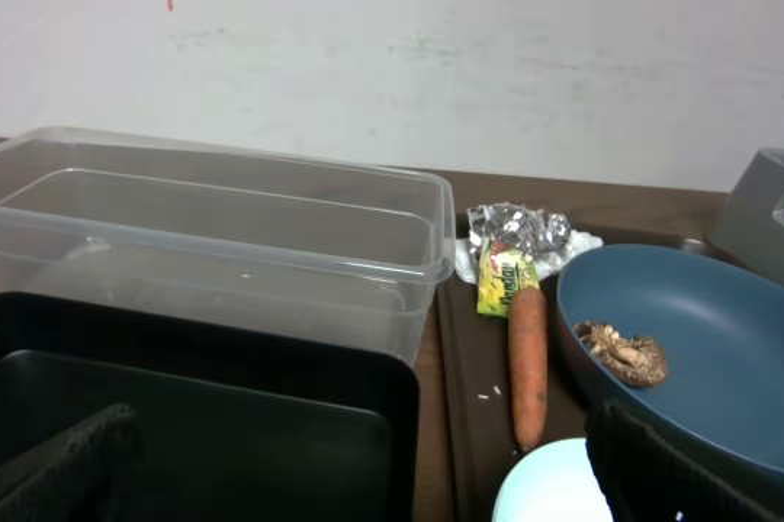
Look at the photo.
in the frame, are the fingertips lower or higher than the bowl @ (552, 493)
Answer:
Higher.
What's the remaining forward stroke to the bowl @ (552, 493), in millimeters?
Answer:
About 76 millimeters.
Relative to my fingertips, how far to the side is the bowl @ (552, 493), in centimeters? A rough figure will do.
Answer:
Right by 9 centimeters.
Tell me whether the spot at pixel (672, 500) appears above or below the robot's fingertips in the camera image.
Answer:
Below.
